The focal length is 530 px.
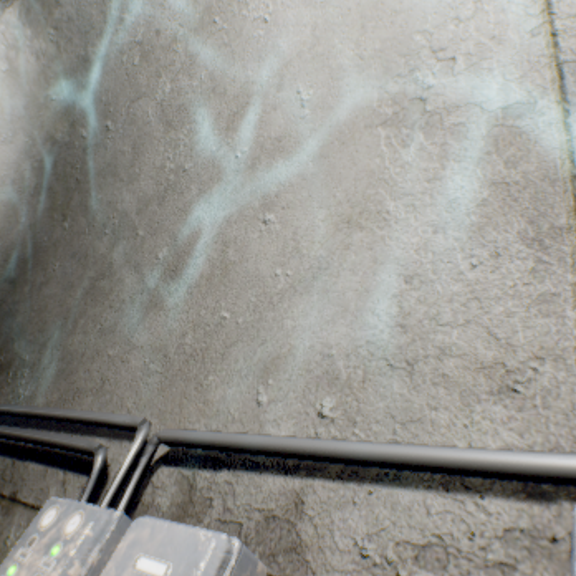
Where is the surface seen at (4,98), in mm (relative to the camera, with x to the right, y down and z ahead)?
(-1641, -1094, 2859)

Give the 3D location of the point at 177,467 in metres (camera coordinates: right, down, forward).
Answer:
(-0.29, 0.46, 1.35)

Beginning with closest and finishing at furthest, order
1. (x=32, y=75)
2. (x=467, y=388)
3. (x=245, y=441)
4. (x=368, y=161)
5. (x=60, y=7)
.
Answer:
(x=467, y=388), (x=245, y=441), (x=368, y=161), (x=60, y=7), (x=32, y=75)

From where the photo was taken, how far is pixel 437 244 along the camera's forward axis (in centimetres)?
120

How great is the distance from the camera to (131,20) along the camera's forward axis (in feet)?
7.13

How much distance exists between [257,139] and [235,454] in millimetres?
999

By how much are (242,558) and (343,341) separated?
51 centimetres

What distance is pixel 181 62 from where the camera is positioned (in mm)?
2022

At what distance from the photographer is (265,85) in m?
1.74

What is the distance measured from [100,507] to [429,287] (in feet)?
3.10

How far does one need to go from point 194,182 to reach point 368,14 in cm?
80

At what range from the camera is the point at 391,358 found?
1.14 metres

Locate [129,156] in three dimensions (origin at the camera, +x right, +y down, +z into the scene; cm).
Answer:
(-69, -57, 221)

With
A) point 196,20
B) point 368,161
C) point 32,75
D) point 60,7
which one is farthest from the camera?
point 32,75

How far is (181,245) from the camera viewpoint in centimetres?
187

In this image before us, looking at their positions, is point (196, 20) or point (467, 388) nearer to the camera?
point (467, 388)

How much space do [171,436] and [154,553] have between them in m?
0.36

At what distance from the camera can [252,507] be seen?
3.71 feet

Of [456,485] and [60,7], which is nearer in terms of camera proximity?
[456,485]

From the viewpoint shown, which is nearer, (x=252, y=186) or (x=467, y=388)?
(x=467, y=388)

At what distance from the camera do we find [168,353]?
5.49 ft

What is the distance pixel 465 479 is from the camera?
0.91m

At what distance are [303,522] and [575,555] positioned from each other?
512 millimetres
